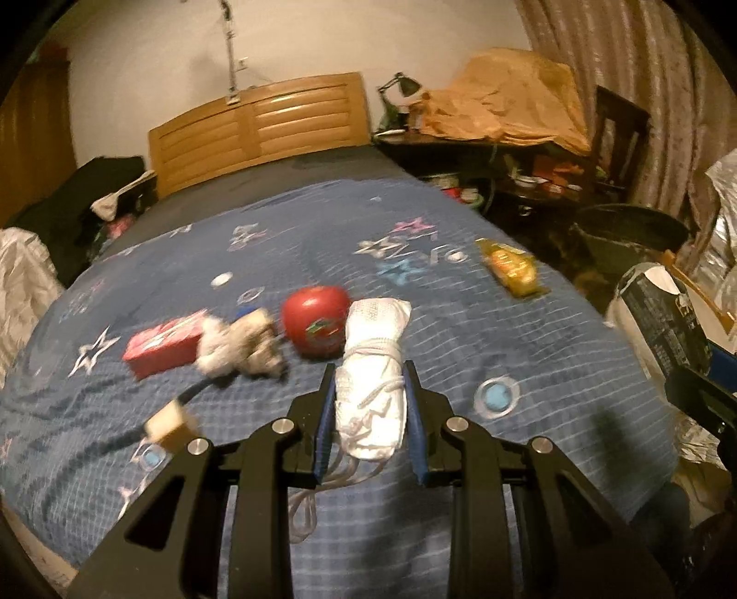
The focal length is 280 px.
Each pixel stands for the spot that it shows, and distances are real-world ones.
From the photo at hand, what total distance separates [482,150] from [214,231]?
1.20m

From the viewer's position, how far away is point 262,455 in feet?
0.20

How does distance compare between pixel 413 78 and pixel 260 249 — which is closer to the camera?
pixel 260 249

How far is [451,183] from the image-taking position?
125.3cm

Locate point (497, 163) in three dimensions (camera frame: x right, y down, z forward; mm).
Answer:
(663, -736, 1246)

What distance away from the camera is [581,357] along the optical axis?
222mm

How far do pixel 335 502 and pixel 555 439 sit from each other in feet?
0.58

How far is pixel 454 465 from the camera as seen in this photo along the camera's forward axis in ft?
0.21

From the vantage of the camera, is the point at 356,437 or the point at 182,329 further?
the point at 182,329

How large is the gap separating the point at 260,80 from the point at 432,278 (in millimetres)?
1854

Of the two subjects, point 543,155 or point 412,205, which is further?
point 543,155

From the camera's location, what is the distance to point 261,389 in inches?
10.34

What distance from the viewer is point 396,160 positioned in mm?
1255

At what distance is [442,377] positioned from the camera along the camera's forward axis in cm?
24.0

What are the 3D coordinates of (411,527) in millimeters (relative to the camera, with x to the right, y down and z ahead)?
(27, 151, 145)

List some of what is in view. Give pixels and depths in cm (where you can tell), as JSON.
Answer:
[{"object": "tag", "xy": [168, 422], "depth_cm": 19.0}, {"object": "wooden headboard", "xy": [258, 124], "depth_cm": 142.2}, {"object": "blue bed cover", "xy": [529, 349], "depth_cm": 24.5}, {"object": "crumpled paper wad", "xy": [240, 346], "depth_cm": 25.9}, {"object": "red box", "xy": [164, 343], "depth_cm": 27.8}, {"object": "dark bin", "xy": [631, 230]}]

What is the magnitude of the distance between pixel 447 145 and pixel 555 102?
697 millimetres

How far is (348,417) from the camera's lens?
3.59 inches
